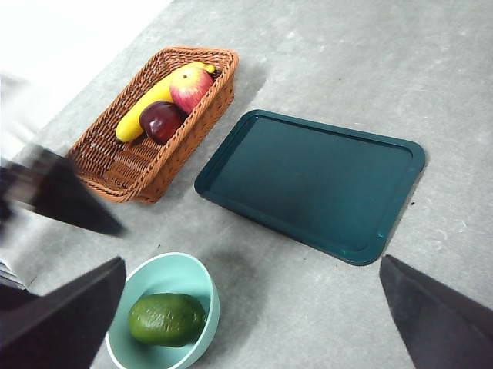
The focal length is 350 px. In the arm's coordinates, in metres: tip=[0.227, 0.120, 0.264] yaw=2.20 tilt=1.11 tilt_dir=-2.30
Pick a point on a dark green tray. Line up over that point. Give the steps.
Dark green tray: pixel (315, 180)
Spot straight below the gripper: below the image
Error right in the image ≈ -0.009 m
Error up in the image ≈ 0.218 m
Image right, in the arm's axes = (cos(yaw), sin(yaw)) = (cos(2.20), sin(2.20)) = (-0.589, 0.808)
Image up, in the arm's axes = (-sin(yaw), cos(yaw)) = (-0.808, -0.589)
Move = error right × image right + error up × image up = -0.009 × (-0.589, 0.808) + 0.218 × (-0.808, -0.589) = (-0.171, -0.136) m
Goal = tip + move = (0.227, 0.120) + (-0.171, -0.136) = (0.056, -0.016) m
Length of the move = √((-0.171)² + (-0.136)²) = 0.218 m
Lined up to begin with (within 0.02 m)? 0.218 ≥ 0.02, so no
